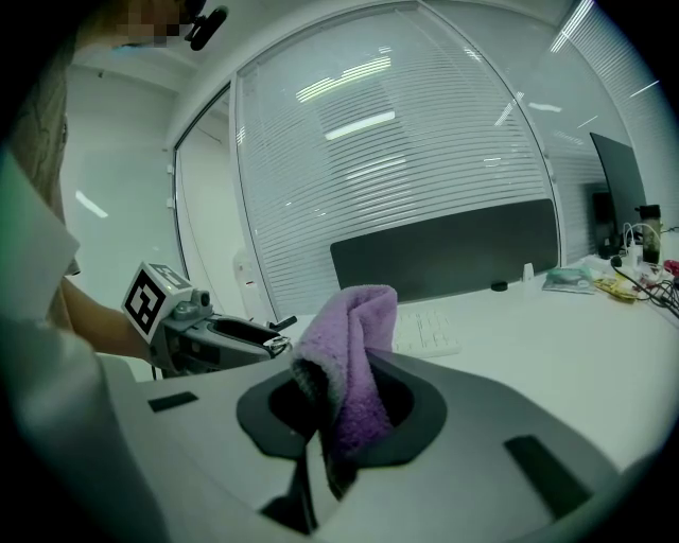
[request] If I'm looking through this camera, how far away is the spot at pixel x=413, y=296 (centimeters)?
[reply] approximately 49 centimeters
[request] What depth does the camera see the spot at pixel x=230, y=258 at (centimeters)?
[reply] approximately 175 centimeters
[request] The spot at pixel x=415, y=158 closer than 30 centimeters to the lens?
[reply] no
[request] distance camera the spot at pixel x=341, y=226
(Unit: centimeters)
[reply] approximately 56 centimeters
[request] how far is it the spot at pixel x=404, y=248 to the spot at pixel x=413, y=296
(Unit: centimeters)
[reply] approximately 16 centimeters
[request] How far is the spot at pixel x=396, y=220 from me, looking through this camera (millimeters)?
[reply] approximately 500 millimeters
